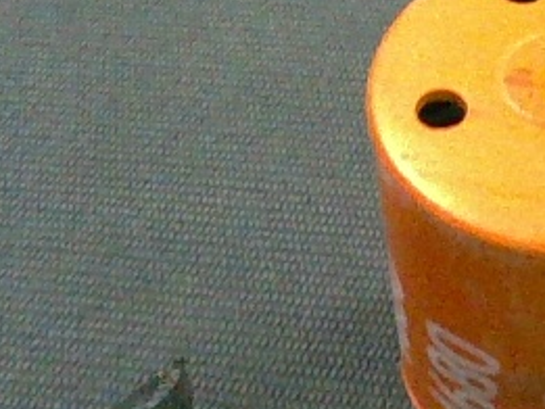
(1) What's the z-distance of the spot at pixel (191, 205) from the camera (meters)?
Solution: 0.190 m
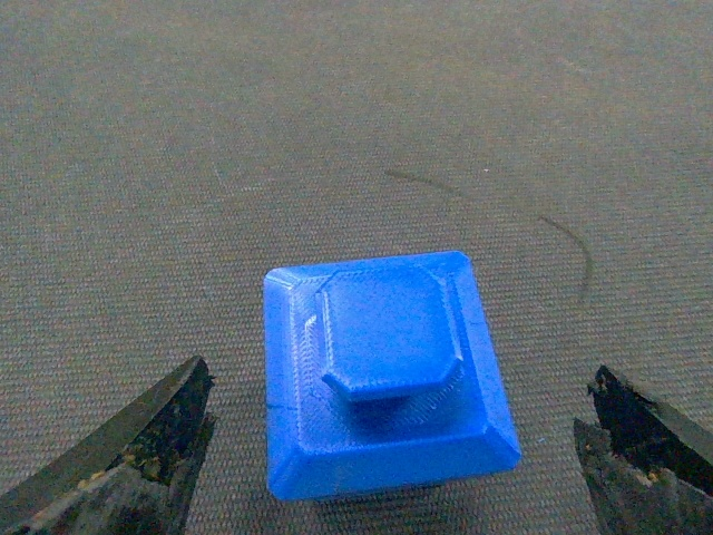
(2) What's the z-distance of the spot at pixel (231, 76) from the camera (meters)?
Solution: 0.243 m
